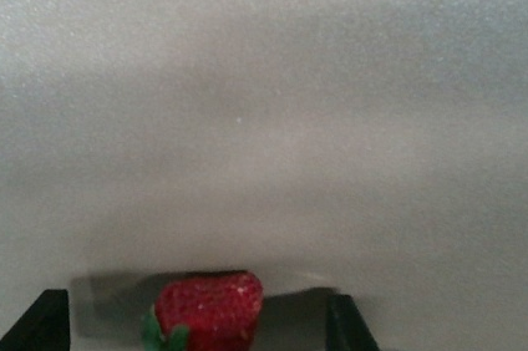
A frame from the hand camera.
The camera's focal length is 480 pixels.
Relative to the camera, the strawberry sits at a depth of 13.0 centimeters.
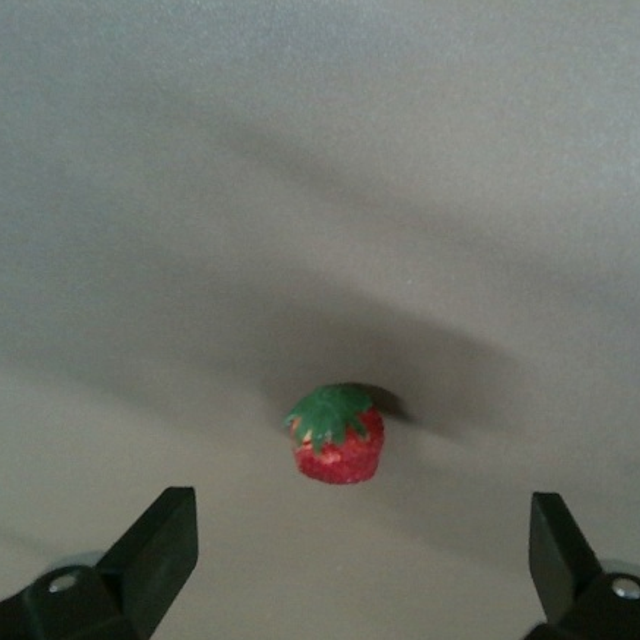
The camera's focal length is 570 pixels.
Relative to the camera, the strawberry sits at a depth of 18.1 centimeters.
